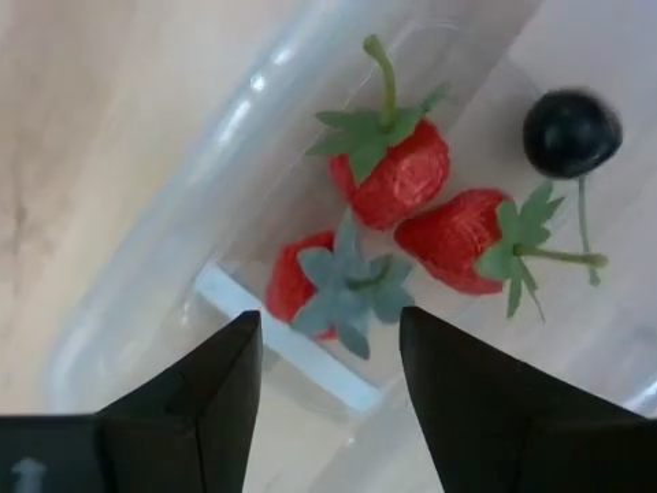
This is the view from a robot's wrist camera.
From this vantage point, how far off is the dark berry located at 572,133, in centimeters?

Roughly 11.9 cm.

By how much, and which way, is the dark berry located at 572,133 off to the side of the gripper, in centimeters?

Roughly 6.7 cm to the right for the dark berry located at 572,133.

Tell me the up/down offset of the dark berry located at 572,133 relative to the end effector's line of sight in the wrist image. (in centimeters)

It's 4.5 cm up.

